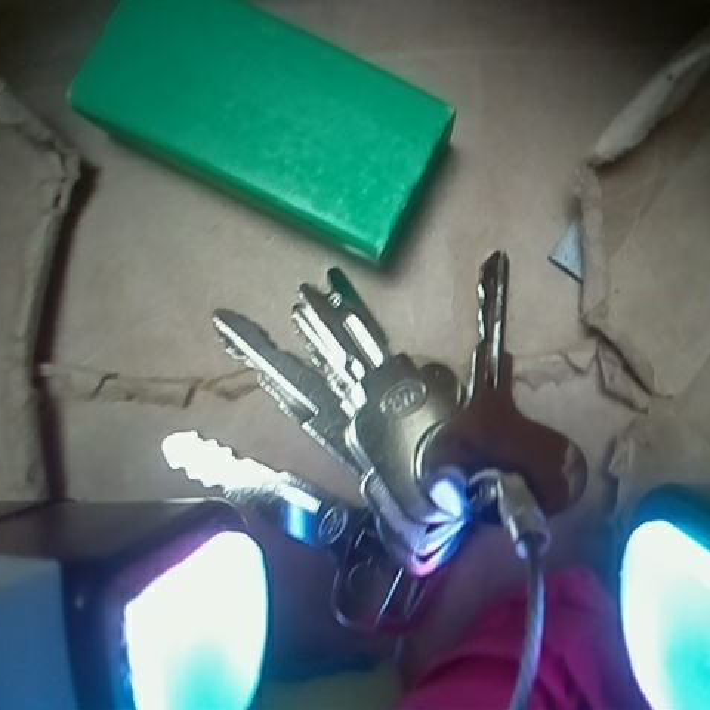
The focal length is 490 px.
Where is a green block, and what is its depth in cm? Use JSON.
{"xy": [216, 88], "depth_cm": 7.8}
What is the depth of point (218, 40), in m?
0.078
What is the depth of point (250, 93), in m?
0.078
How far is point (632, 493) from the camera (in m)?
0.092
